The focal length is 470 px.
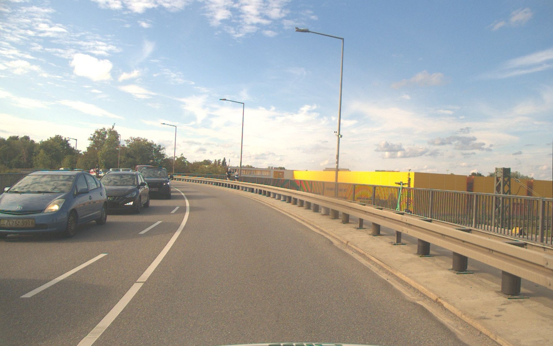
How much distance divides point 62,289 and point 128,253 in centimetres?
264

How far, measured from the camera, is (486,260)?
5511 mm

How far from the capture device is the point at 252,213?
1724 centimetres

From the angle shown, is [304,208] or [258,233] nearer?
[258,233]

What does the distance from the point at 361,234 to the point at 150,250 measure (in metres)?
4.70

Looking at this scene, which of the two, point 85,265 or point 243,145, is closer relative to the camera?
point 85,265

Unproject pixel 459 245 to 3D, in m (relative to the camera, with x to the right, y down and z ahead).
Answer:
(2.40, 0.97, 6.26)

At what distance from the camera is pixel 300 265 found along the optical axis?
7.60 meters

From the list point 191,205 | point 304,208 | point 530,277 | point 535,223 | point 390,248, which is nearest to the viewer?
point 530,277

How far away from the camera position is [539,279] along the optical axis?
14.9 feet

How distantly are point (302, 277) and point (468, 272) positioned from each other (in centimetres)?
236

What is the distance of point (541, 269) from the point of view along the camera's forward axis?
4.61m

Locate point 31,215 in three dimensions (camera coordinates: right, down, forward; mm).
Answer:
(-5349, 926, 9970)

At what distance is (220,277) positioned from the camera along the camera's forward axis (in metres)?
6.86

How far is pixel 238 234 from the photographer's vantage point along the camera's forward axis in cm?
1127

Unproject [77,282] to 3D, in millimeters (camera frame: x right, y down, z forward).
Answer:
(-2812, 1475, 6441)

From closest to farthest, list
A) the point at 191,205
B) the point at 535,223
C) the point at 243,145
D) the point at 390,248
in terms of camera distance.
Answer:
1. the point at 390,248
2. the point at 535,223
3. the point at 191,205
4. the point at 243,145

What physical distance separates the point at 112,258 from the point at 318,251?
378cm

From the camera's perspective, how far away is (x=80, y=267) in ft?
24.1

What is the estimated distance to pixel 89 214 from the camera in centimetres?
1185

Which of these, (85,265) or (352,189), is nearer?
(85,265)

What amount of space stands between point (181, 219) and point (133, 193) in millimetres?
2773

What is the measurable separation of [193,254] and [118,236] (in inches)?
129
